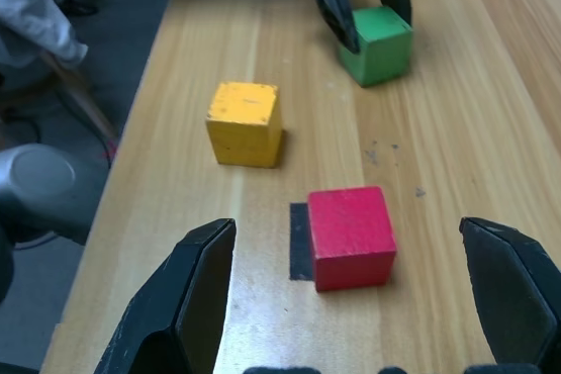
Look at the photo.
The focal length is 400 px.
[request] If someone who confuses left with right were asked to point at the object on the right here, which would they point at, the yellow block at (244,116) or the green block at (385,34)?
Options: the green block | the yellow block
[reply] the yellow block
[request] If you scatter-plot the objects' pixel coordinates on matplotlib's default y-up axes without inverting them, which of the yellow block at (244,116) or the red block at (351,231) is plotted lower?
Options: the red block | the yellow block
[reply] the yellow block
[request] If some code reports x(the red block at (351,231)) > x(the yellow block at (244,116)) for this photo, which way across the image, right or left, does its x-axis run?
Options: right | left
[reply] right
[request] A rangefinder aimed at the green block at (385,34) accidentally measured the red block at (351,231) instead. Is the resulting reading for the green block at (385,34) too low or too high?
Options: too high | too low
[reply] too low
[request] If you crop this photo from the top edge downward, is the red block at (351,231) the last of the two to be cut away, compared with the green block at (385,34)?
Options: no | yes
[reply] yes
